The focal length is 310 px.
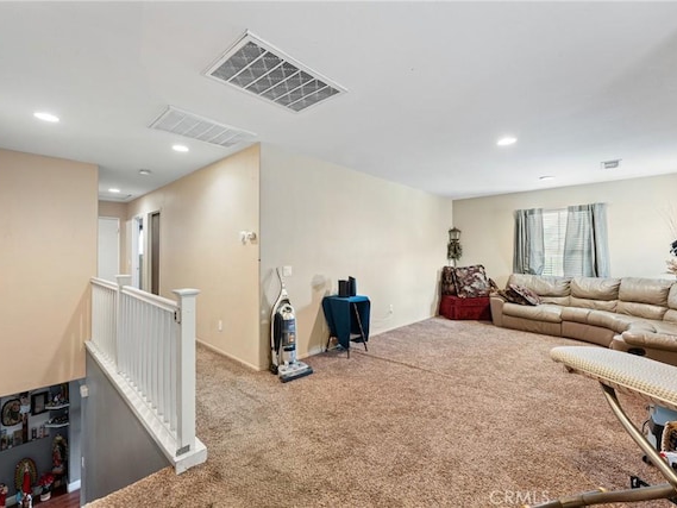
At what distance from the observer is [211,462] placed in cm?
191

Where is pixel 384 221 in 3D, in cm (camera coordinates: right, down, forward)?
(74, -52, 511)

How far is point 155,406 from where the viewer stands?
7.35ft

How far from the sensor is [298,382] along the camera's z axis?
3.08 m

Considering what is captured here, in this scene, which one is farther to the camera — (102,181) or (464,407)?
(102,181)

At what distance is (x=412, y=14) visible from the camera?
1565 millimetres

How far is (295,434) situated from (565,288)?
17.7 ft

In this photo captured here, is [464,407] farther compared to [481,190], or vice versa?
[481,190]

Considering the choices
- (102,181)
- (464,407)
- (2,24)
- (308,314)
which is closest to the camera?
(2,24)

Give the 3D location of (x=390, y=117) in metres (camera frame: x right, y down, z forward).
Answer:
(0.46, -1.21, 2.78)

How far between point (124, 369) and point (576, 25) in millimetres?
4084

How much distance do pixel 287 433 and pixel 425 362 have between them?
2043mm

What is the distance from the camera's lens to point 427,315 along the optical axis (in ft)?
20.3

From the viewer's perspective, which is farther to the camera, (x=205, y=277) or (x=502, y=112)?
(x=205, y=277)

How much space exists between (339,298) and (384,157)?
6.10 ft

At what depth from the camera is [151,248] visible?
5.65 meters

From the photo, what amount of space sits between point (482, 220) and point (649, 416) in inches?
191

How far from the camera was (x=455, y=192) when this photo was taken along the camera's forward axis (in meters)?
6.24

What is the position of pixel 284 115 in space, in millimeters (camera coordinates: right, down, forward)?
(-468, -1193, 2692)

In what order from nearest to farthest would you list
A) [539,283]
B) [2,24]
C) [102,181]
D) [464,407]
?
1. [2,24]
2. [464,407]
3. [102,181]
4. [539,283]

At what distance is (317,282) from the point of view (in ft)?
13.0

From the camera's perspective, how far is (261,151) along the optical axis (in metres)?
3.35

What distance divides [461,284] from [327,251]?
341 cm
